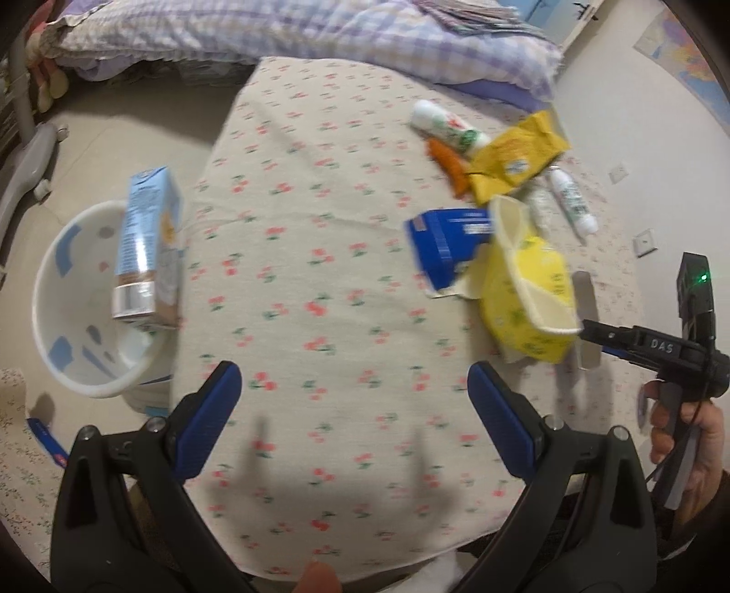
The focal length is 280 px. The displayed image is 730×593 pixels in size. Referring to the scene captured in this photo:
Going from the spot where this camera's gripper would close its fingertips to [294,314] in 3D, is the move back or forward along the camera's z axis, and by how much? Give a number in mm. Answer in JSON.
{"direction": "forward", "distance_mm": 60}

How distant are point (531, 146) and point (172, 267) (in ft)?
1.117

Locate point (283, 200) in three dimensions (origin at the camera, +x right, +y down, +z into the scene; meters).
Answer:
(-0.059, -0.073, 0.222)

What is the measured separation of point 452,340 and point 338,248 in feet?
0.377

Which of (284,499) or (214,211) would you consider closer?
(284,499)

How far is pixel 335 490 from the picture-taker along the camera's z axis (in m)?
0.153

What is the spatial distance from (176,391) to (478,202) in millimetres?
321

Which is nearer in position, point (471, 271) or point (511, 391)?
point (511, 391)

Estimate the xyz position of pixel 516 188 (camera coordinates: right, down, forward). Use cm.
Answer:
(16.1, -9.8, 23.3)

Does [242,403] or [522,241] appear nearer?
[242,403]

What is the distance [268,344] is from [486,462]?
19.6 centimetres

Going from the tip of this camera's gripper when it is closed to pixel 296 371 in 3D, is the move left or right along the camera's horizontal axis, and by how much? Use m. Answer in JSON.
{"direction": "left", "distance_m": 0.038}

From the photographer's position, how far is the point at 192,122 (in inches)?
23.95

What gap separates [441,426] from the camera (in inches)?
7.22

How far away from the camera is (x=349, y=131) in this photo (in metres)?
0.264

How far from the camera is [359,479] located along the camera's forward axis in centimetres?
15.9

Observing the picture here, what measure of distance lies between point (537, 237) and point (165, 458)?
0.269 m

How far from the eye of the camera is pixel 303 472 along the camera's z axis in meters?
0.155

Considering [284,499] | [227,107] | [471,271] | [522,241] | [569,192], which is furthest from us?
[227,107]

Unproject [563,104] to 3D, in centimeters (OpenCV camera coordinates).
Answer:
(139.4, -121.7, 117.2)

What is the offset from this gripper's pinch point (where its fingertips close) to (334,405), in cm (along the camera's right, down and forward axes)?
(-1.3, 4.4, 4.5)

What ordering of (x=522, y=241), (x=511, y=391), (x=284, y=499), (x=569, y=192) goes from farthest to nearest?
(x=569, y=192), (x=522, y=241), (x=284, y=499), (x=511, y=391)

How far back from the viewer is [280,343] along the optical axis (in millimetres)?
183

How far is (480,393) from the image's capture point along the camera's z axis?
0.096 metres

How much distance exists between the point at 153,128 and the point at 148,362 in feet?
2.616

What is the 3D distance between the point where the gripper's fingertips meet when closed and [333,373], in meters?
0.059

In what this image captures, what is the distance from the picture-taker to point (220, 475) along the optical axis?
0.144 m
